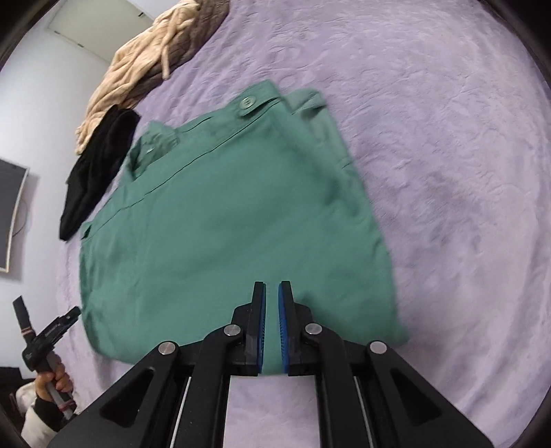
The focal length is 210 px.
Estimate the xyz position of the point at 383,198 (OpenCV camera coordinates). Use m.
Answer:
(0.093, -0.030, 0.154)

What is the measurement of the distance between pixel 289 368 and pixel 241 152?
0.200 metres

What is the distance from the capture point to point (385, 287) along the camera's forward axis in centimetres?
13.0

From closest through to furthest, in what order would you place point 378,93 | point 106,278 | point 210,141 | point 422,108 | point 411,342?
point 411,342, point 422,108, point 378,93, point 210,141, point 106,278

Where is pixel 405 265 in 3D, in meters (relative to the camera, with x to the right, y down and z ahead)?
(0.103, 0.023, 0.138)

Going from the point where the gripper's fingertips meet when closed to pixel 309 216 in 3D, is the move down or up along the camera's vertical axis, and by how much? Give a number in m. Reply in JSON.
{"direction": "up", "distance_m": 0.051}

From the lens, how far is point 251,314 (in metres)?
0.086

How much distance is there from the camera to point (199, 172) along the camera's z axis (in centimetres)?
22.1

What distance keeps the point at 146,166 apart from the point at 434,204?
0.381 meters

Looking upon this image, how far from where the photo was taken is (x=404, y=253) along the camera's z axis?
0.457 ft

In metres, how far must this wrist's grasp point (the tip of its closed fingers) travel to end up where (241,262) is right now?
0.059

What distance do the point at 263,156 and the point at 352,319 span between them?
0.538ft

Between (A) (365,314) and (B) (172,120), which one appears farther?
(B) (172,120)

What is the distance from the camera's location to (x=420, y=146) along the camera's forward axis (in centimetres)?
14.4

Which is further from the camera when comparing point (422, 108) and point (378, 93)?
point (378, 93)

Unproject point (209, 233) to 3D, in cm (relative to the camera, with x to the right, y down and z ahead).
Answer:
(-5.8, -0.2, 19.8)

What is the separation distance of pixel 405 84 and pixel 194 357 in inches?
11.41

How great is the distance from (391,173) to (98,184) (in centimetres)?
52.1

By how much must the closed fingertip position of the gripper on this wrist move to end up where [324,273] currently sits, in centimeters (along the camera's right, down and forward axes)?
(3.9, -0.8, 2.4)

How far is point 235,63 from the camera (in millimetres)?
280

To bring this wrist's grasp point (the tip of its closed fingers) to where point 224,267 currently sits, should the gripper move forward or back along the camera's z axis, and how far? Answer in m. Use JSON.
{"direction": "forward", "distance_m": 0.054}

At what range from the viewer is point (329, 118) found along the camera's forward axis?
18.0cm

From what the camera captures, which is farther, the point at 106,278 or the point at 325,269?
the point at 106,278

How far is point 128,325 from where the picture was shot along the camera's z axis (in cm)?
20.9

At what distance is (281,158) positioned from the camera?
7.46 inches

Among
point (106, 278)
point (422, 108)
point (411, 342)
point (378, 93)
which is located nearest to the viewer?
point (411, 342)

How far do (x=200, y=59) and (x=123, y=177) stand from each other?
31.5 centimetres
